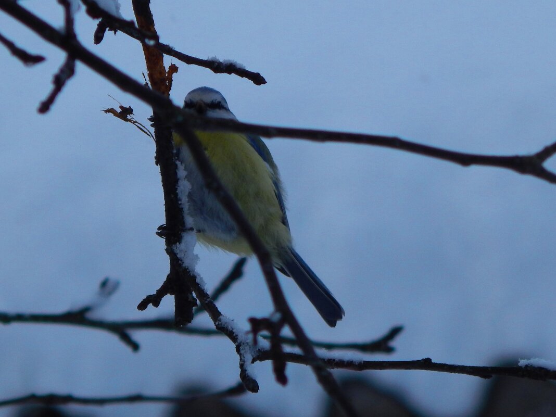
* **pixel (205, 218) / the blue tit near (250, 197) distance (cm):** 2.0
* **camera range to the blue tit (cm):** 34.4
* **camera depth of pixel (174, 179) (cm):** 26.7
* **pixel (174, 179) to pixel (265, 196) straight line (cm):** 8.5
